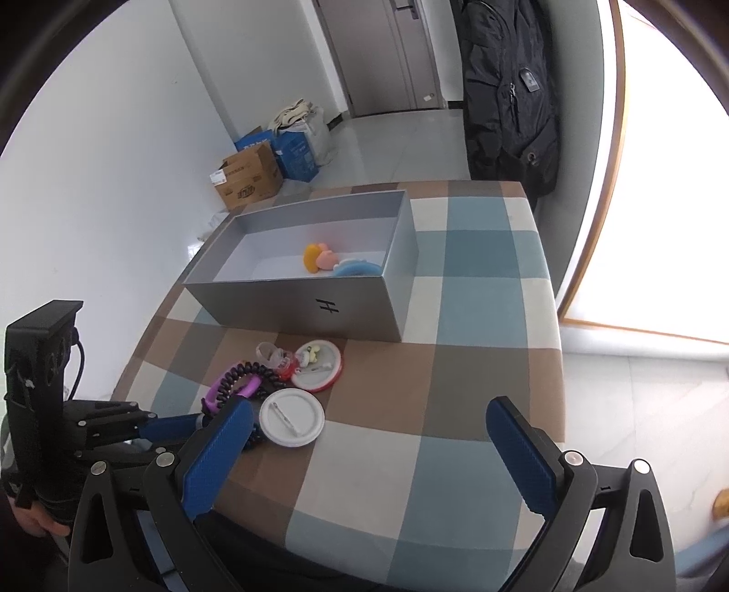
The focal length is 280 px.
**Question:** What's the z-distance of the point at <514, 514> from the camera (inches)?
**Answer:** 4.2 in

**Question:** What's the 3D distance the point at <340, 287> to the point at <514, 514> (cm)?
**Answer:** 16.1 cm

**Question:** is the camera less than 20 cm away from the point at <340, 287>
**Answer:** Yes

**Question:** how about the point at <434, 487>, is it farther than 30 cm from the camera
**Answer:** No

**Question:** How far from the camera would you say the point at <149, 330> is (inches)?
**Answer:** 11.1 in

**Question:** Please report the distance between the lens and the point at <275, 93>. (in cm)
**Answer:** 128.0 cm

